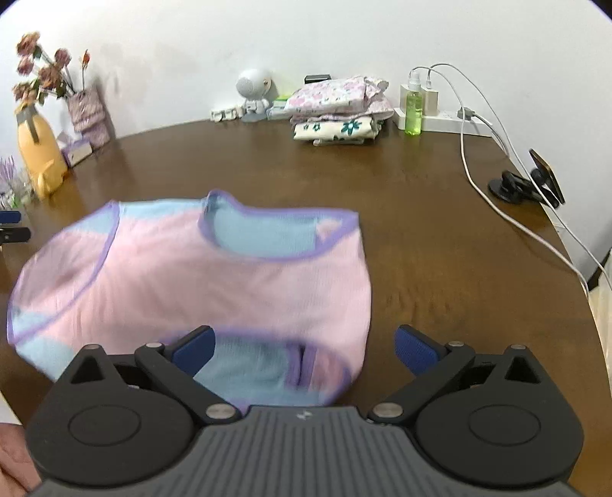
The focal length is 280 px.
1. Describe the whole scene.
A brown table stands against a white wall, with a pink, blue and purple-edged garment spread on its left side. Folded patterned cloths, a green bottle and a power strip with white cables sit near the back, while dried flowers and a yellow vase-like object stand at the left. A dark two-fingered gripper with blue pads is in the foreground.
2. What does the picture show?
A robot gripper faces a brown table with a pink and light blue garment with purple edging laid on it and various small items along the back.
3. is the brown table near (x=439, y=213) behind the surface at (x=525, y=254) depth-wise
(yes/no)
Yes.
4. Which is nearer in depth, the surface at (x=443, y=250) or the surface at (x=323, y=106)? Use a full sentence.
In the depth comparison of the surface at (x=443, y=250) and the surface at (x=323, y=106), the closer one is the surface at (x=443, y=250).
5. the depth at the surface at (x=272, y=398) (inches)? Use a full sentence.
The surface at (x=272, y=398) has a depth from the camera of 7.1 inches.
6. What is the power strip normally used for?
Plugging in electrical devices.
